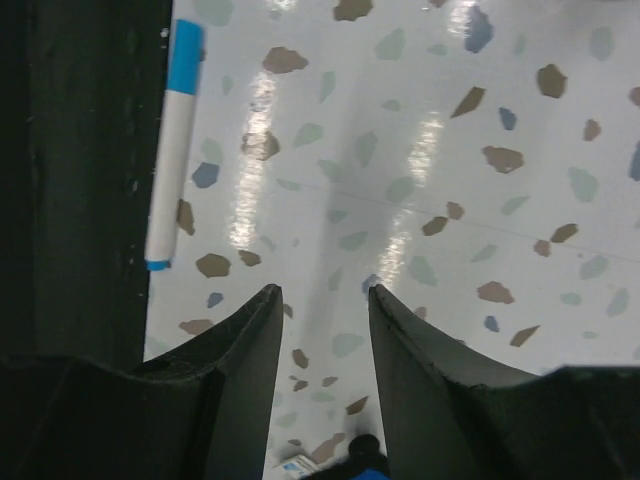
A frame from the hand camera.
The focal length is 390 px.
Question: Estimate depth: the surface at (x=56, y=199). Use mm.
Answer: It's roughly 203 millimetres from the lens.

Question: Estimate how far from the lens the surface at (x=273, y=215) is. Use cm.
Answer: Roughly 20.7 centimetres from the viewpoint.

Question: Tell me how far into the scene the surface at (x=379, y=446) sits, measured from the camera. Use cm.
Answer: It's about 24.1 centimetres away.

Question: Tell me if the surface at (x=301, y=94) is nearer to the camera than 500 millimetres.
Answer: Yep

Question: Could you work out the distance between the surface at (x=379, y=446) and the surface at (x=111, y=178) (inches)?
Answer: Close to 8.5 inches.

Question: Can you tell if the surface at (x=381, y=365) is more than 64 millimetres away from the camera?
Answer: Yep

